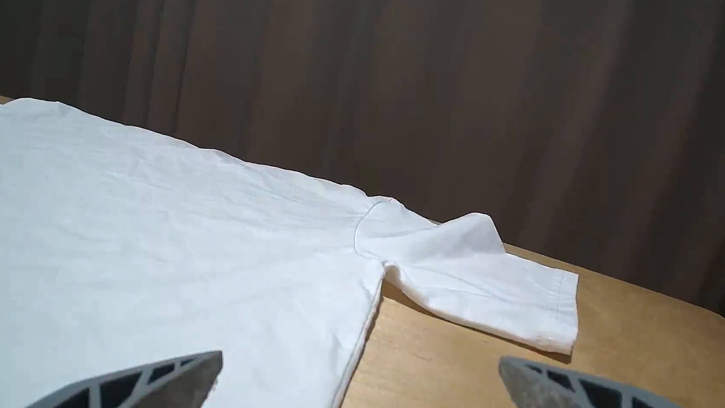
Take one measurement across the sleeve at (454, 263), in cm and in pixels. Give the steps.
Actual size: about 17.8 cm
Edges: (355, 232), (576, 302)
Size in the image = sqrt((576 - 355)^2 + (302 - 232)^2) = 232 px
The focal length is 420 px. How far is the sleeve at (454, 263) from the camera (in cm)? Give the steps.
Distance from the camera = focal length * actual size / size in the image = 420 * 17.8 / 232 = 32.2 cm
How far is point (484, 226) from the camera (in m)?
0.372
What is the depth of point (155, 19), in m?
1.021
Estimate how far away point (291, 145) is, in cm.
104.4
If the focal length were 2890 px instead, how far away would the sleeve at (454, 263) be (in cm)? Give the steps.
Distance from the camera = focal length * actual size / size in the image = 2890 * 17.8 / 232 = 221.7 cm
